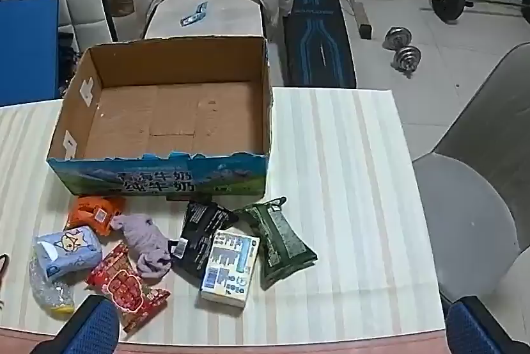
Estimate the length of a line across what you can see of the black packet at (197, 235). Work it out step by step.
Physical size ≈ 11.7 cm
Edges: (177, 269), (217, 204)
Apparent size = √((217 − 177)² + (269 − 204)²) = 76 px
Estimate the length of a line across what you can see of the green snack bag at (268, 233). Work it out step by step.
Physical size ≈ 11.5 cm
Edges: (253, 204), (290, 273)
Apparent size = √((290 − 253)² + (273 − 204)²) = 78 px
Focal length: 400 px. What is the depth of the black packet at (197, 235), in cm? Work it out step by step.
Depth = focal length × physical size ÷ apparent size = 400 × 11.7 ÷ 76 = 61.6 cm
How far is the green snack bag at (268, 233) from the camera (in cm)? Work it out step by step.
Depth = focal length × physical size ÷ apparent size = 400 × 11.5 ÷ 78 = 59.0 cm
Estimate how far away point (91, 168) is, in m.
0.55
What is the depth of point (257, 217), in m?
0.58
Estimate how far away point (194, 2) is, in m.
1.38
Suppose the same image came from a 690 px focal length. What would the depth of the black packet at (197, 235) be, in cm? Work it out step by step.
Depth = focal length × physical size ÷ apparent size = 690 × 11.7 ÷ 76 = 106.2 cm
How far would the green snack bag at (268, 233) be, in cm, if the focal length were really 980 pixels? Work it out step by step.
Depth = focal length × physical size ÷ apparent size = 980 × 11.5 ÷ 78 = 144.5 cm
